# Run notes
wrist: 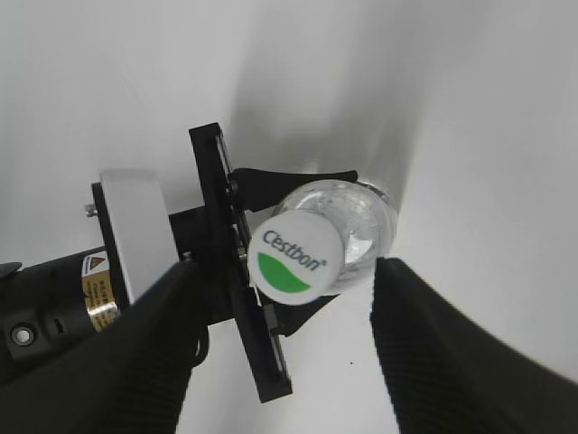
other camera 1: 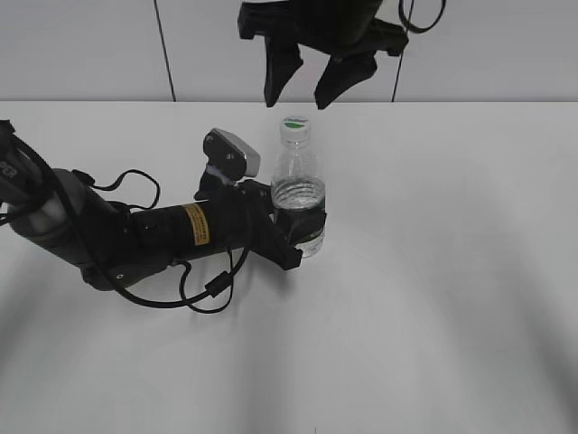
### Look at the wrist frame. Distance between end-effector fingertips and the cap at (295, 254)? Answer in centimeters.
3.5

